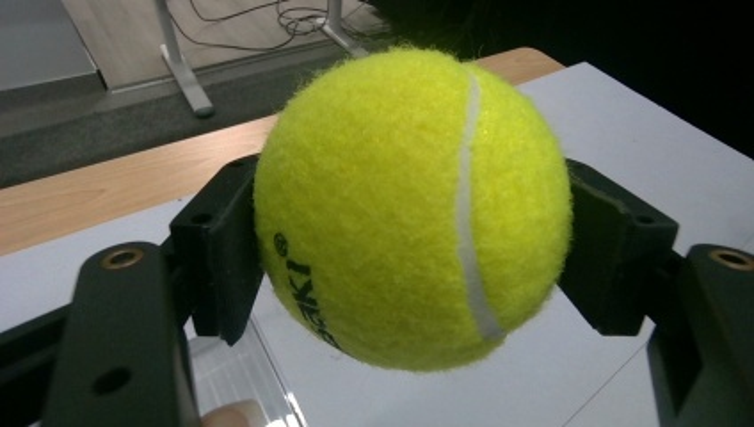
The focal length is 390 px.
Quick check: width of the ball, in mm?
Approximately 54 mm
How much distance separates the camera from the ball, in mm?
Approximately 50 mm
